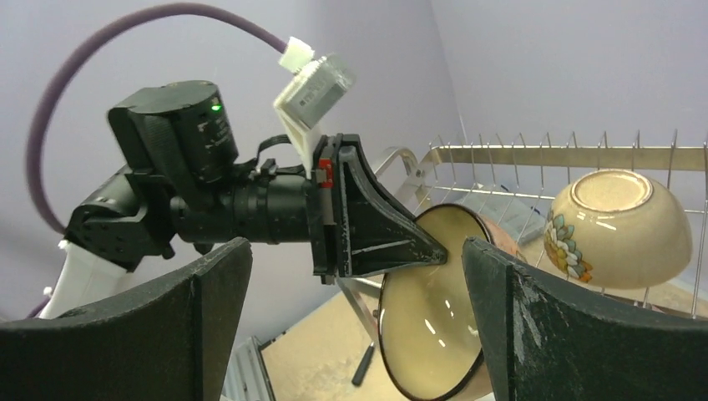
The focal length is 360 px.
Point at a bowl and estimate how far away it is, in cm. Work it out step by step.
Location: (618, 242)
Endpoints: (617, 170), (617, 288)
Apparent size = 288 - 170 = 118 px
Real size ≈ 10.2 cm
Distance = focal length × real size / apparent size = 360 × 10.2 / 118 = 31.1 cm
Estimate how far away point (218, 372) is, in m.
0.114
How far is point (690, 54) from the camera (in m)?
0.452
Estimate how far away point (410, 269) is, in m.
0.301
